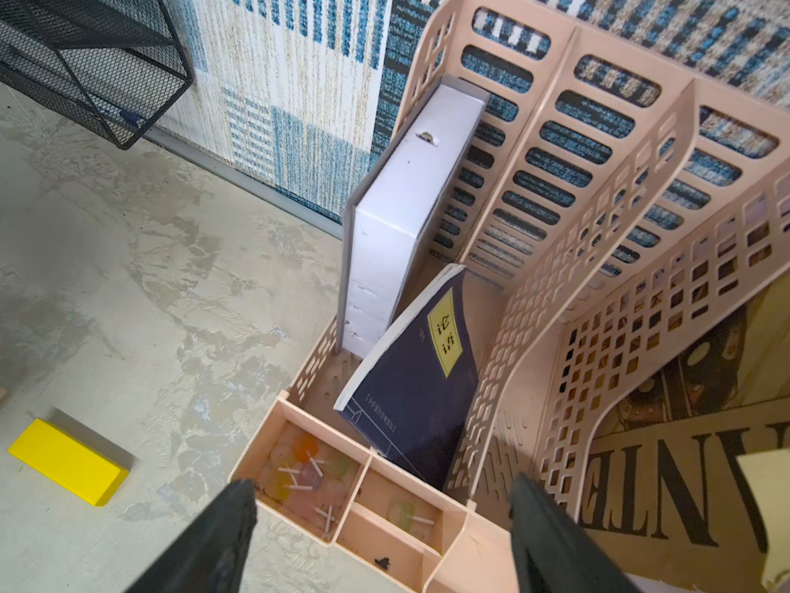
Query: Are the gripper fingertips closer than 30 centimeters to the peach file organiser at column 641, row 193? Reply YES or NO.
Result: YES
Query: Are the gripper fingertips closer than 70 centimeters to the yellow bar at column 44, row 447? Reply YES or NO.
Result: YES
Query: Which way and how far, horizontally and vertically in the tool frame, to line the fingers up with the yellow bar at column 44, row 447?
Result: 29.5 centimeters to the left and 15.2 centimeters down
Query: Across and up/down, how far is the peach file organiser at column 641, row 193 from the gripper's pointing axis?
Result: 16.8 centimeters to the right and 4.4 centimeters up
